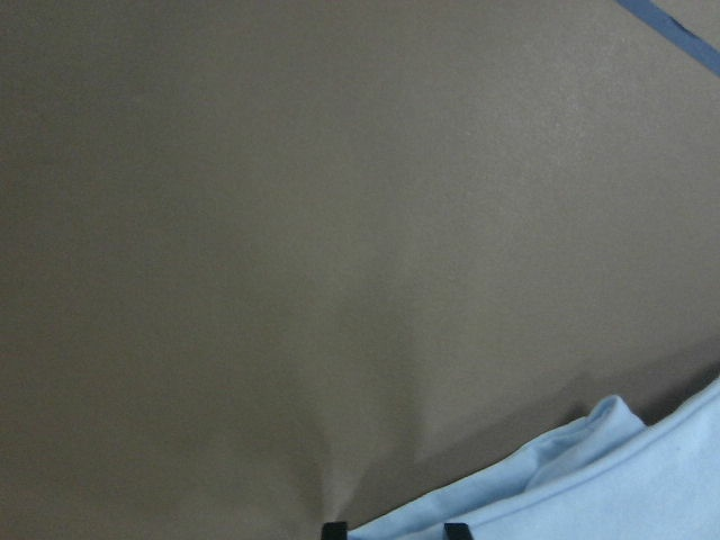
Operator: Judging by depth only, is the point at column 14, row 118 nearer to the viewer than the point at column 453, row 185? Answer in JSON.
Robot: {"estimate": true}
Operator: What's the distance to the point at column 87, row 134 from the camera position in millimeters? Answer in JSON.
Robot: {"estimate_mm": 159}
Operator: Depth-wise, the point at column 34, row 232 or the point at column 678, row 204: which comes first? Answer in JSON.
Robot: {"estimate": "point at column 34, row 232"}
